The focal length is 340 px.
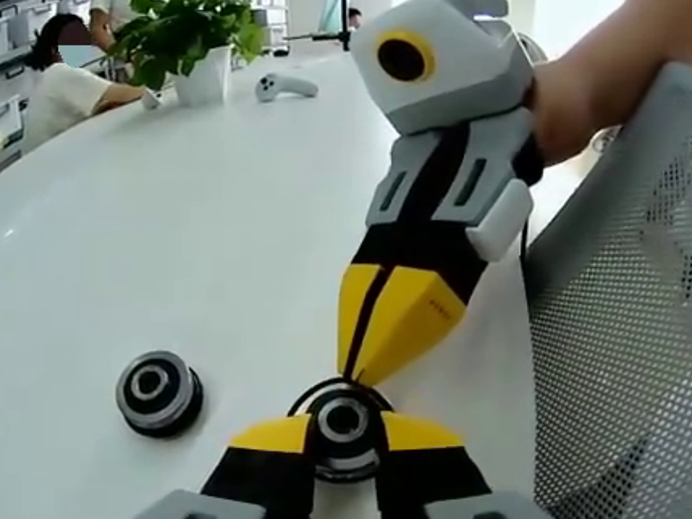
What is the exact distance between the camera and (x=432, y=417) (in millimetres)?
141

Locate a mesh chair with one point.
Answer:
(689, 335)

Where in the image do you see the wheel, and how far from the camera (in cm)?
(343, 422), 12.7 cm

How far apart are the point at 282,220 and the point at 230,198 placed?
0.071m

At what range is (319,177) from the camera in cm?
32.9

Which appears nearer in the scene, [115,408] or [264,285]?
[115,408]

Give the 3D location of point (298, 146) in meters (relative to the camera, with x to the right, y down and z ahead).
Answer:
(-0.059, -0.139, 0.402)

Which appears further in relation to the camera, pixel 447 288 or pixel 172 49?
pixel 172 49

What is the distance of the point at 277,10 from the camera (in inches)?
129.82

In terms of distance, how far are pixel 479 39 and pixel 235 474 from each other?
0.550 feet

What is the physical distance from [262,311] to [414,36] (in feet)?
0.536

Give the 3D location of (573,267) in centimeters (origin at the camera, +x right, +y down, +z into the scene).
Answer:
(14.8, 0.5, 18.9)

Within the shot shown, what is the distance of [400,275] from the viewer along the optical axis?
0.122m

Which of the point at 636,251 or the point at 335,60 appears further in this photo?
the point at 335,60

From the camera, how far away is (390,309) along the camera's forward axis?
0.118 meters

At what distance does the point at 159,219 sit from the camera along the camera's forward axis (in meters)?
0.283

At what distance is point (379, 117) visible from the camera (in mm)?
495

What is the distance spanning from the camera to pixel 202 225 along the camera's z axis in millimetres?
271

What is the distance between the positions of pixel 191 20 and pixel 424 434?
0.768 metres
